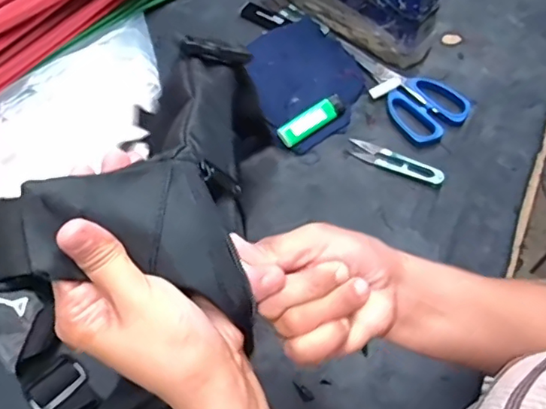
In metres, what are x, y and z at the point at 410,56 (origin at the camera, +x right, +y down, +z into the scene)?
(0.160, -0.172, 0.628)

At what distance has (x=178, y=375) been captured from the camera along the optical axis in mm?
252

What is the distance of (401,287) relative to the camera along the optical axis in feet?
1.037

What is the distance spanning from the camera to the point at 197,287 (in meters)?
0.270

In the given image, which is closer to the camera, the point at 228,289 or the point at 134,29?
the point at 228,289

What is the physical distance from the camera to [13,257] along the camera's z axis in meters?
0.250

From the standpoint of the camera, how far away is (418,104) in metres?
0.602

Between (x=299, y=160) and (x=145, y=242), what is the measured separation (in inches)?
12.86

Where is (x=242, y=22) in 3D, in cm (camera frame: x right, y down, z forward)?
(-3.8, -22.5, 66.8)

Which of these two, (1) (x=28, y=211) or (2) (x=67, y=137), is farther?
(2) (x=67, y=137)

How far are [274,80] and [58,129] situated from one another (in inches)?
9.56

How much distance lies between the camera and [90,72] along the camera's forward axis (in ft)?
1.968

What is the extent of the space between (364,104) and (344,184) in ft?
0.359

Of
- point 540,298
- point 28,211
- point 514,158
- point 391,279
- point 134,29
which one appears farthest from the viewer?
point 134,29

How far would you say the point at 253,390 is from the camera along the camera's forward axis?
282 millimetres

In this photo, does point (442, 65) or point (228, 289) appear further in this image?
point (442, 65)

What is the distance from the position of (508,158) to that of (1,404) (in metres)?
0.537

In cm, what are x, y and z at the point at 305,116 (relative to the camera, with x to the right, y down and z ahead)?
(3.5, -9.5, 58.1)

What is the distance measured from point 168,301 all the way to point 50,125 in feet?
1.303

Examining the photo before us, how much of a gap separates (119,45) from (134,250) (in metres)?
0.428

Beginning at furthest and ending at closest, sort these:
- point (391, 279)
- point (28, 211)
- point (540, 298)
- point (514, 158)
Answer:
point (514, 158) > point (540, 298) > point (391, 279) > point (28, 211)

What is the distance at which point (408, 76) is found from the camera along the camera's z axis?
0.632 metres

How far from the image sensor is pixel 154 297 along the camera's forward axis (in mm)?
256
